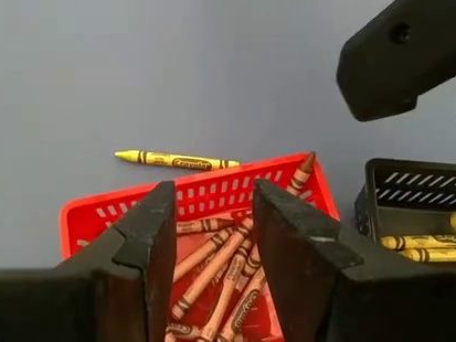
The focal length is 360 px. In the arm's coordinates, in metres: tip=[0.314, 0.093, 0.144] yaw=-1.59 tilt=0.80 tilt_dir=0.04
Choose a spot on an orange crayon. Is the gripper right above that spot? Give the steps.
Orange crayon: pixel (241, 235)
Spot straight below the gripper: (206, 261)
Offset right in the picture ≈ 0.023 m
Offset up in the picture ≈ 0.015 m
Picture right, in the arm's axes = (cos(yaw), sin(yaw)) = (cos(-1.59), sin(-1.59)) = (-0.019, -1.000)
Picture up, in the arm's axes = (-sin(yaw), cos(yaw)) = (1.000, -0.019)
Move = offset right × picture right + offset up × picture up = 0.023 × (-0.019, -1.000) + 0.015 × (1.000, -0.019) = (0.015, -0.023) m
Target = tip + move = (0.314, 0.093) + (0.015, -0.023) = (0.329, 0.070) m
Length of the move = √(0.015² + (-0.023)²) = 0.027 m
Lined up (within 0.02 m)? 0.027 ≥ 0.02, so no
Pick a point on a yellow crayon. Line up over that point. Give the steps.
Yellow crayon: pixel (138, 156)
Spot straight below the gripper: (206, 261)
Offset right in the picture ≈ -0.048 m
Offset up in the picture ≈ 0.075 m
Picture right, in the arm's axes = (cos(yaw), sin(yaw)) = (cos(-1.59), sin(-1.59)) = (-0.019, -1.000)
Picture up, in the arm's axes = (-sin(yaw), cos(yaw)) = (1.000, -0.019)
Move = offset right × picture right + offset up × picture up = -0.048 × (-0.019, -1.000) + 0.075 × (1.000, -0.019) = (0.076, 0.047) m
Target = tip + move = (0.314, 0.093) + (0.076, 0.047) = (0.390, 0.140) m
Length of the move = √(0.076² + 0.047²) = 0.089 m
Already lined up (within 0.02 m)? 0.089 ≥ 0.02, so no
